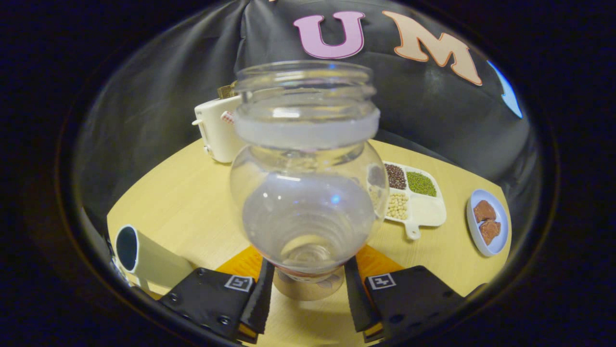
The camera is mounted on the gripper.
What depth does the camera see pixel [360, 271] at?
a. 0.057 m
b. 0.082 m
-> b
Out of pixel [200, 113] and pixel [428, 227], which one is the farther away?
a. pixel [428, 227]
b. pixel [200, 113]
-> b
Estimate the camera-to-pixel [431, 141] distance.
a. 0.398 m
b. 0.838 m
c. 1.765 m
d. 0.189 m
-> a
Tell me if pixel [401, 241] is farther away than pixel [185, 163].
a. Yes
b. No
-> b
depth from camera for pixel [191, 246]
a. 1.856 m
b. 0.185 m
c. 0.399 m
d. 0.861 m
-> b
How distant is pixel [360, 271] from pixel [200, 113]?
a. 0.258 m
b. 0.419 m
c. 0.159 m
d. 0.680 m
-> b
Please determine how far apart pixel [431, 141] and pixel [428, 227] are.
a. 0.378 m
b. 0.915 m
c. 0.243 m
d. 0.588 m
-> a
